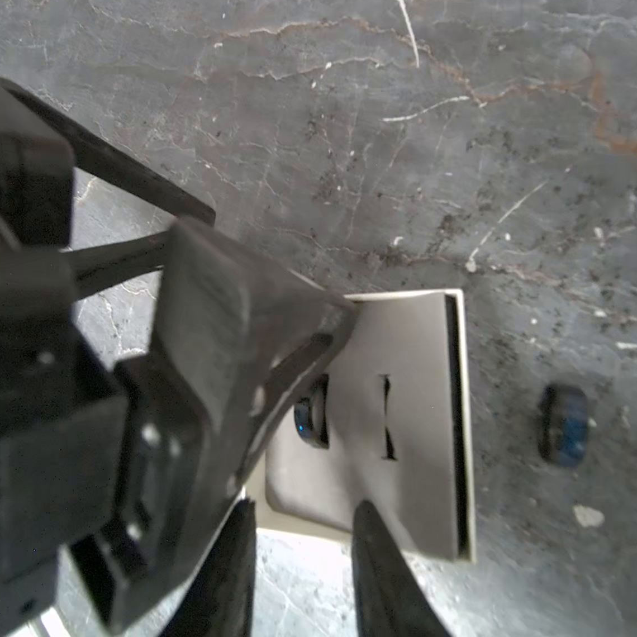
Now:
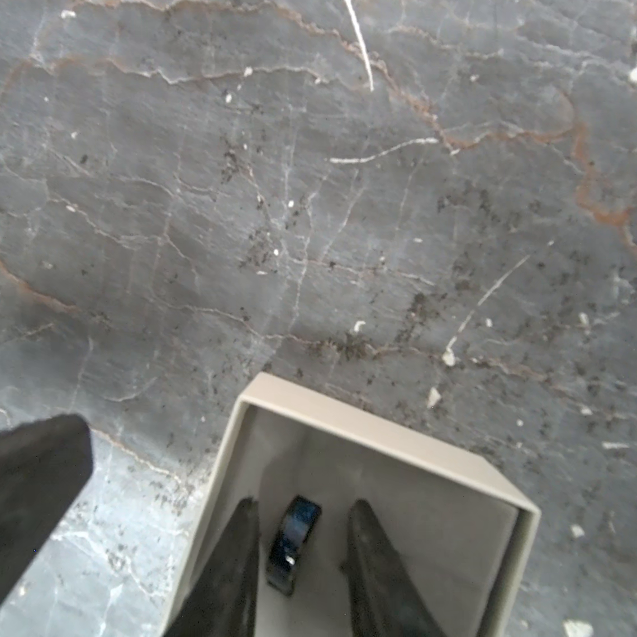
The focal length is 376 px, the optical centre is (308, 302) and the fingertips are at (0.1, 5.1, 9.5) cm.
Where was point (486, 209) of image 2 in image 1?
[508, 147]
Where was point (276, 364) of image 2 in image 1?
[333, 268]
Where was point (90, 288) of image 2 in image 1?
[214, 217]
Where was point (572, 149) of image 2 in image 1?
[589, 93]
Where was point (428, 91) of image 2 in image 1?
[462, 62]
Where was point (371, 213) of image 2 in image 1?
[412, 155]
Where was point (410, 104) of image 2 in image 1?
[448, 73]
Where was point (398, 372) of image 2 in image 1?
[427, 276]
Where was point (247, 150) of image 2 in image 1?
[324, 118]
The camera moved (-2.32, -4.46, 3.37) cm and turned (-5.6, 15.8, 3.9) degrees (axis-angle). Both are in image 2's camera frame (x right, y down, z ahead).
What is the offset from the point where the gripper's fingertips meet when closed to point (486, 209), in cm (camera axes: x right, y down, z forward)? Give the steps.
Same point in image 1: (508, 147)
Lens distortion: small
Without the rotation = (508, 147) rotated by (5.6, -15.8, -3.9) degrees = (384, 110)
Shift in x = 384 - 486 = -102 px
Pixels from centre = 384 - 308 = 76 px
Depth = (focal length * move right - pixels from centre * move ahead) / shift = (376 * (-2.32) - 76 * 3.37) / (-102) = (-872.32 - 256.12) / (-102) = -1128.44 / (-102) = 11.1 cm
Right of the camera ~ 5.3 cm
Down from the camera ~ -2.6 cm
From the fingertips = (right, down, depth) - fingertips = (5.3, -2.6, 11.1) - (0.1, 5.1, 9.5) = (5.2, -7.7, 1.6) cm
Would closing now pinch that exact spot? no
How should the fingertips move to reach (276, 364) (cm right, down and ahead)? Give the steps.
Same point in image 1: (333, 268)
Lens distortion: small
Without the rotation = (333, 268) rotated by (5.6, -15.8, -3.9) degrees = (224, 231)
Shift in y = 231 - 364 = -133 px
Pixels from centre = 231 - 302 = -71 px
Depth = (focal length * move down - pixels from centre * move ahead) / shift = (376 * (-4.46) - (-71) * 3.37) / (-133) = (-1676.96 - (-239.27)) / (-133) = -1437.69 / (-133) = 10.8 cm
Right of the camera = (x - centre x) * depth / focal length = (276 - 308) * 10.8 / 376 = -0.9 cm
Down from the camera = (y - centre y) * depth / focal length = (364 - 302) * 10.8 / 376 = 1.8 cm
From the fingertips = (right, down, depth) - fingertips = (-0.9, 1.8, 10.8) - (0.1, 5.1, 9.5) = (-1.0, -3.3, 1.3) cm
Would closing now pinch that exact spot? no
